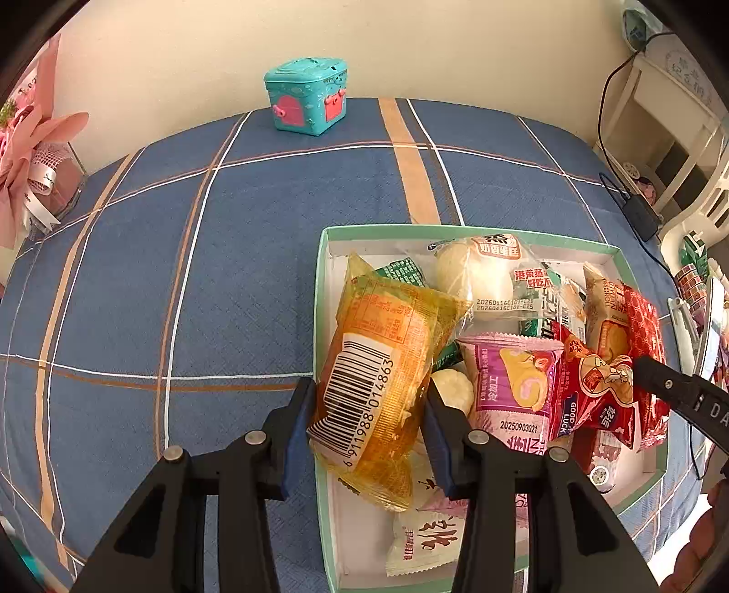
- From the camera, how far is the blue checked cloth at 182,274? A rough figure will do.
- ~0.20 metres
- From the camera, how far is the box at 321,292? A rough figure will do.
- ~0.17 metres
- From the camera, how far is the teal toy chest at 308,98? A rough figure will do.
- ~0.23 metres
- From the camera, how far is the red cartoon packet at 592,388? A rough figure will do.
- ~0.11 metres
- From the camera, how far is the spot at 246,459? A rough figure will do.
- ~0.07 metres
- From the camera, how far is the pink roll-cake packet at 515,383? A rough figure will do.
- ~0.11 metres
